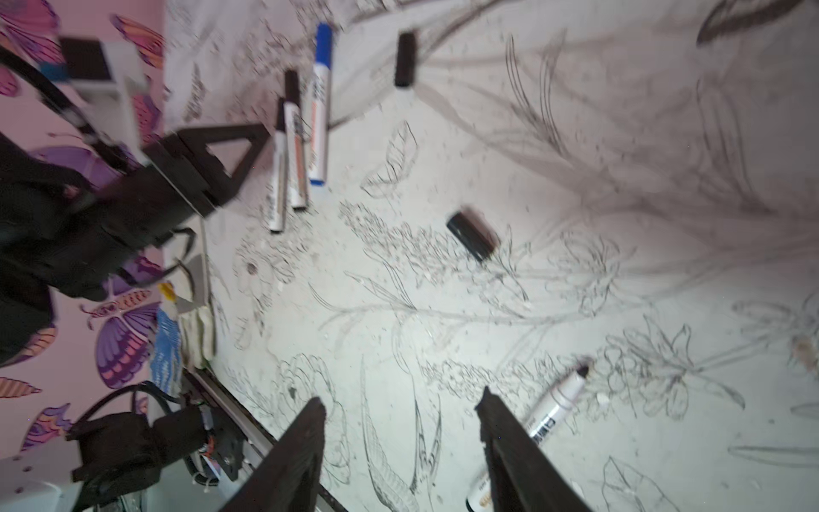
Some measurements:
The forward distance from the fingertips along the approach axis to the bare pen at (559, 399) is 2 inches.
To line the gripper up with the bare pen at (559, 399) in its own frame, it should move 4 inches right and 2 inches down.
